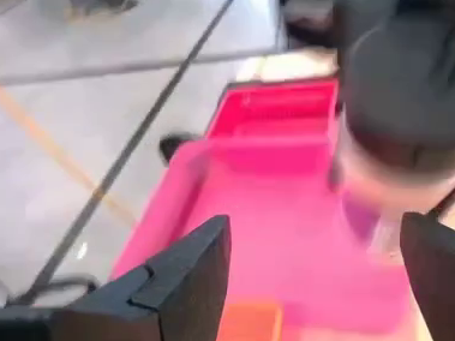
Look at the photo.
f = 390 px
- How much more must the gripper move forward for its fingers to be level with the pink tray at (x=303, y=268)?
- About 8.7 in.
